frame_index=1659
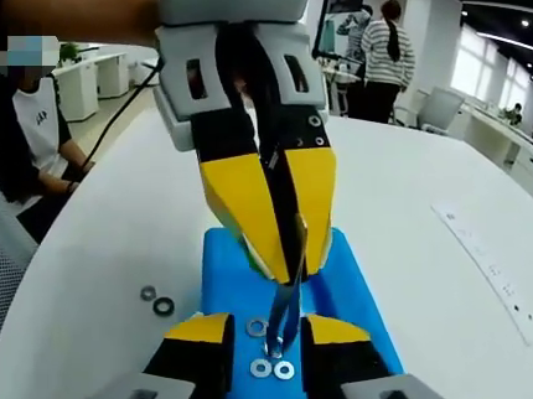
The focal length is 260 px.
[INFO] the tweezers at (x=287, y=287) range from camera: 94 millimetres
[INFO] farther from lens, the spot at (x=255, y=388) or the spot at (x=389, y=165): the spot at (x=389, y=165)
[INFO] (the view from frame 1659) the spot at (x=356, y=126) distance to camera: 694 millimetres
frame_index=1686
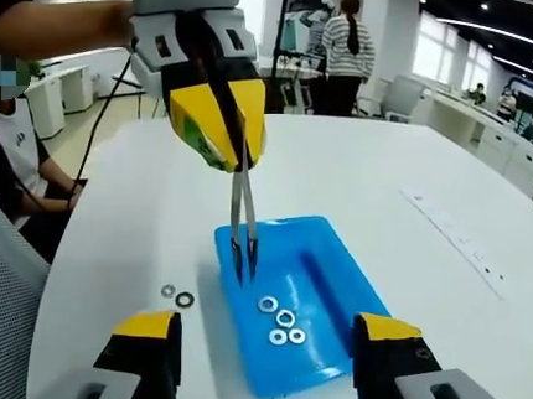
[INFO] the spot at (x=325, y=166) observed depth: 513 millimetres
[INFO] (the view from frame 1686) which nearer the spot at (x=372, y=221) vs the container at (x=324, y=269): the container at (x=324, y=269)
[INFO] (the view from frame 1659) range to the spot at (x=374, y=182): 431 millimetres
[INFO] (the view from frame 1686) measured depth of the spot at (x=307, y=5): 1453 millimetres
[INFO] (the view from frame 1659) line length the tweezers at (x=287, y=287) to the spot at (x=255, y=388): 121 millimetres
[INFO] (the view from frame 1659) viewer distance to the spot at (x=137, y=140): 469 millimetres
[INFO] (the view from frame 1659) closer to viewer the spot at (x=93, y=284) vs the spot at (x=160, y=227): the spot at (x=93, y=284)
